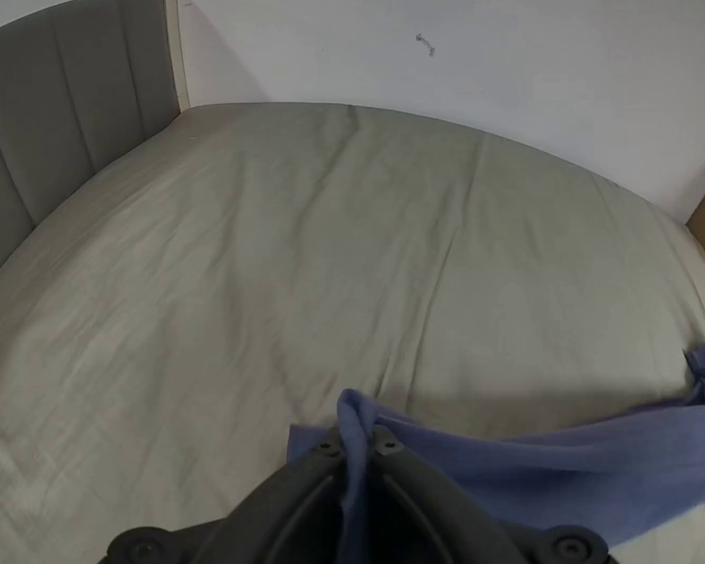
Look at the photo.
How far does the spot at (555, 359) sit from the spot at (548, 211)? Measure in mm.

256mm

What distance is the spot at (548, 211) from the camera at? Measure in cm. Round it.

37cm

